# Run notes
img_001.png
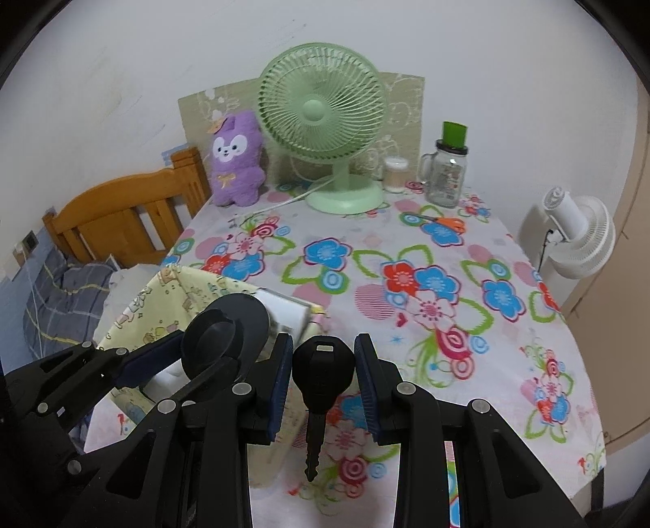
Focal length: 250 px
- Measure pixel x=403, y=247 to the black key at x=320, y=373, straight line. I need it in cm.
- around 32.9 cm
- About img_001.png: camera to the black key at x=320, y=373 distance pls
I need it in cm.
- around 11.0 cm
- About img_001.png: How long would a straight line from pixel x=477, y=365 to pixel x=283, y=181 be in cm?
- around 58.1 cm
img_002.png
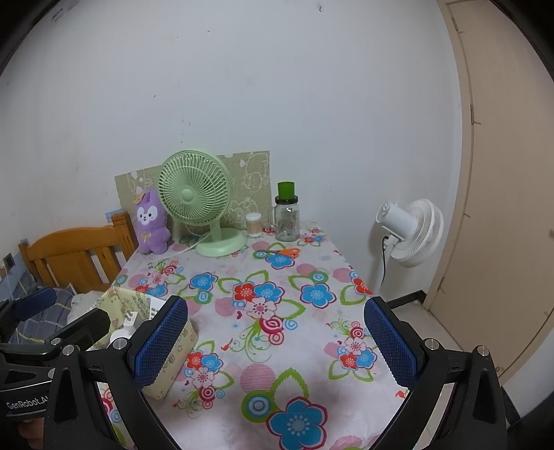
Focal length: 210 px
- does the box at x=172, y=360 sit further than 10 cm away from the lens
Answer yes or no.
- yes
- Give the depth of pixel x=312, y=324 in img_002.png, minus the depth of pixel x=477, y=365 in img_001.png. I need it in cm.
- 14.7 cm
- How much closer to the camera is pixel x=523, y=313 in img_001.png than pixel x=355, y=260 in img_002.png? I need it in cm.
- 68.0 cm
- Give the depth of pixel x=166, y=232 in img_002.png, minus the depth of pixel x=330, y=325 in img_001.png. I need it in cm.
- 36.4 cm
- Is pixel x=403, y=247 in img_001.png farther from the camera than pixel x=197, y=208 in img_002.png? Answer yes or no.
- no
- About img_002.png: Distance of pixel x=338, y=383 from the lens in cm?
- around 26.4 cm
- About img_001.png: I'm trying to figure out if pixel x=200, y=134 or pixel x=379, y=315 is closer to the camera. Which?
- pixel x=379, y=315
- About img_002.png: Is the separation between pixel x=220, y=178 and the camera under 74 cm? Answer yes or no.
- yes
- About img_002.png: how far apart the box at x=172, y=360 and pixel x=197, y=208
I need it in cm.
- around 37.1 cm
